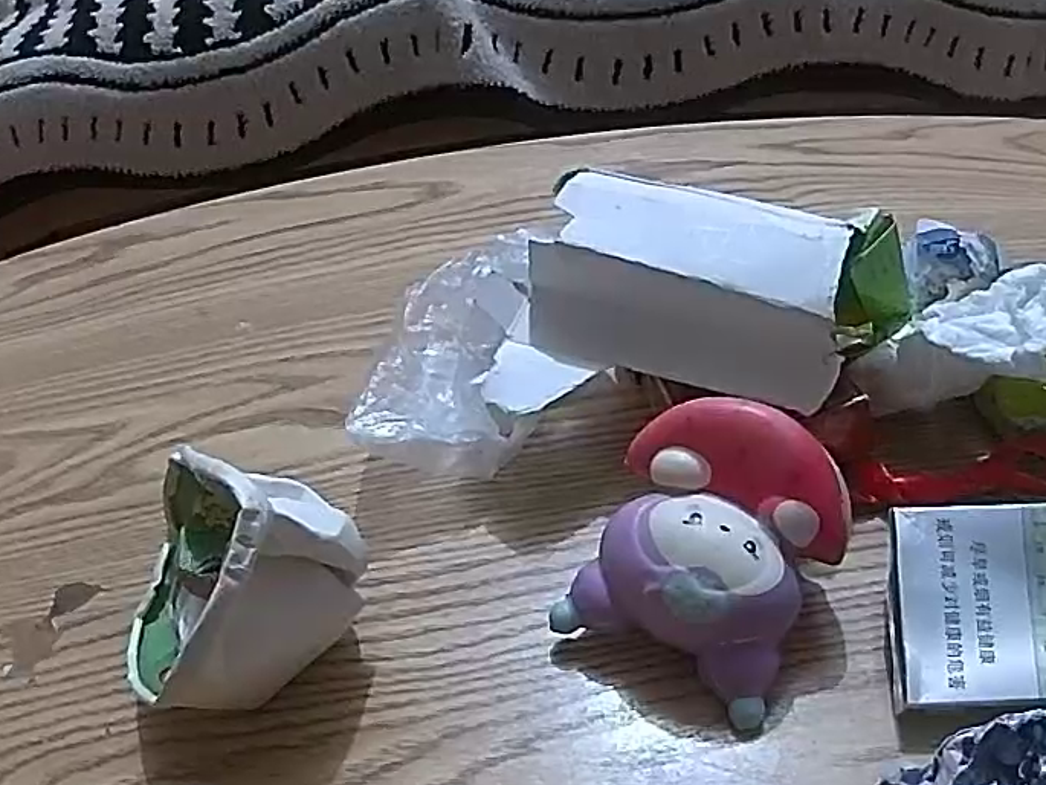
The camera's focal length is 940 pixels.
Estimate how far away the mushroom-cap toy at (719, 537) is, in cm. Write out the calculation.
True size ≈ 6.4 cm
Opposite edges: (668, 644), (780, 413)
Size in pixels = √((780 − 668)² + (644 − 413)²) = 257 px
Distance from the camera = focal length × true size / size in pixels = 940 × 6.4 / 257 = 23.4 cm
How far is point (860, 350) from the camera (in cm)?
27.3
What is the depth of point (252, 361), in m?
0.36
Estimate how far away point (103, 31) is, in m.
0.73
